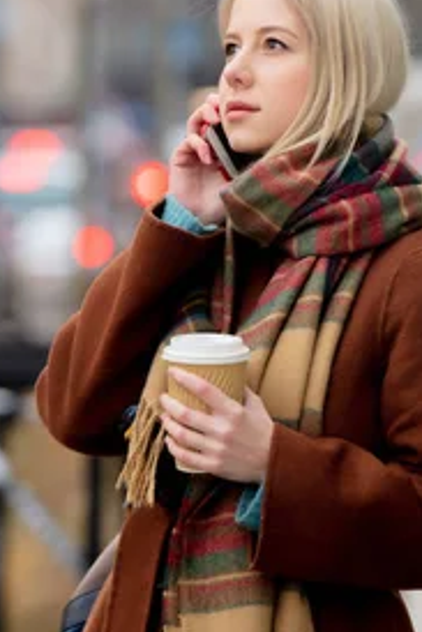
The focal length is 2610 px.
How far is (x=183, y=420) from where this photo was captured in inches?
120

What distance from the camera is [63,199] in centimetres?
2493

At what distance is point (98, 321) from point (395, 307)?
1.29 ft

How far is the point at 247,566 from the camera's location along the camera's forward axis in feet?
10.4

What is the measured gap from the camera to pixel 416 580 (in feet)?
10.4

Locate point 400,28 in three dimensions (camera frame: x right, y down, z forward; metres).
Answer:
(0.23, -0.35, 3.22)

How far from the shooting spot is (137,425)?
3.24 meters

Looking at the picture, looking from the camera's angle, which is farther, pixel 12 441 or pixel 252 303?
pixel 12 441

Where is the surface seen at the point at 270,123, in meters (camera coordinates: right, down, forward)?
(0.07, -0.24, 3.24)

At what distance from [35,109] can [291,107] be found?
163 feet

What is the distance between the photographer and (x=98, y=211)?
1664 centimetres

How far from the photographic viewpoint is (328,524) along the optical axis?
3.09 metres

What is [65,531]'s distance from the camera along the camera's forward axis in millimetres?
8956

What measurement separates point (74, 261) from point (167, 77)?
419 cm

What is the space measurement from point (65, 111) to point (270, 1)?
4350 centimetres

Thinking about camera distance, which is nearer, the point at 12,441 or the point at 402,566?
the point at 402,566

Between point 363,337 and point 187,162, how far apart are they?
32cm

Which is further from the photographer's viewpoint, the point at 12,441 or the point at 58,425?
the point at 12,441

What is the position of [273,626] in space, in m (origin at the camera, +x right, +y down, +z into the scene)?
(0.08, 0.38, 3.19)

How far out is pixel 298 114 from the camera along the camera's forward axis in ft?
10.6

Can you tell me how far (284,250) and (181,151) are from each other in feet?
0.60
